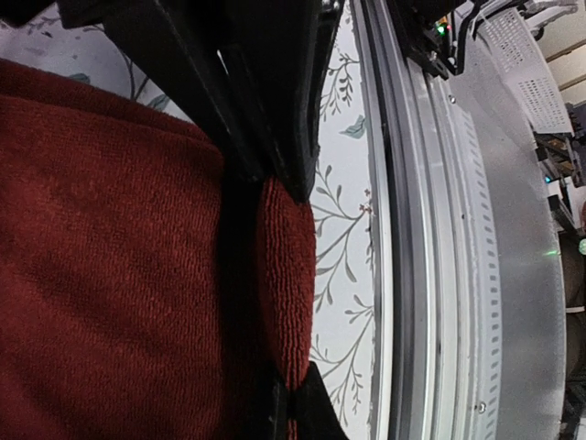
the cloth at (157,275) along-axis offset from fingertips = 1.2 centimeters
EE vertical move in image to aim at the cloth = Up
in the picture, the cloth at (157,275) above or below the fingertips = Above
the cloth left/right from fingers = Left by 4.2 centimeters
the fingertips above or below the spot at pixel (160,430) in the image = Above
